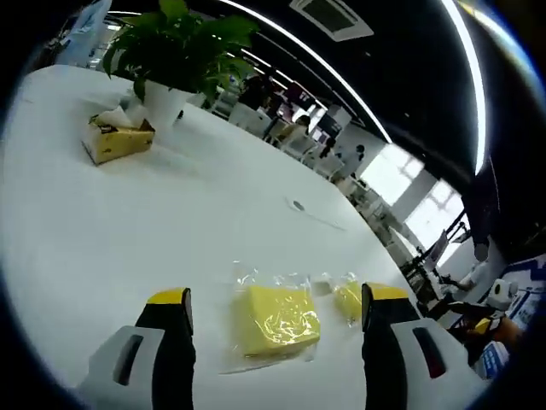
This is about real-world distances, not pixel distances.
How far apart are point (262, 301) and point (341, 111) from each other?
7.294 metres

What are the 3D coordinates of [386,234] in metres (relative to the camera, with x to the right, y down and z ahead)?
(2.981, 0.795, 4.182)

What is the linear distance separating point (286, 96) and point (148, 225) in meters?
3.471

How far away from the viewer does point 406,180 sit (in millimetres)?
4285

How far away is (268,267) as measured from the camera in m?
0.271

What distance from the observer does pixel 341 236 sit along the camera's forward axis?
1.901ft

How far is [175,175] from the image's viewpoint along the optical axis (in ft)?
0.967

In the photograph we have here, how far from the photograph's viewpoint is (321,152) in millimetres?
3175

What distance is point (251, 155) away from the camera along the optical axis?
64.3 cm

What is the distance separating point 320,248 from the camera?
0.422 m

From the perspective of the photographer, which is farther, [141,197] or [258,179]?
[258,179]

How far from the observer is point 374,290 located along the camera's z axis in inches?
3.46

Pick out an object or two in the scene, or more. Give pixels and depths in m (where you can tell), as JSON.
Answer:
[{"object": "round block", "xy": [349, 300], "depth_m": 0.271}, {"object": "square block", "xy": [278, 319], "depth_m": 0.159}, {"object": "table", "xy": [102, 231]}, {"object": "plant", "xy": [179, 47]}, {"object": "tissue box", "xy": [117, 141]}]

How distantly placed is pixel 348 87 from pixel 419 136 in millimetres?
2181

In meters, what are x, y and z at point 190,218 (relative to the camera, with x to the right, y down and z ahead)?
(-0.127, 0.020, 0.248)

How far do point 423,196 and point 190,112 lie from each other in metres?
5.427

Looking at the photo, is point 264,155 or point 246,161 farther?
point 264,155
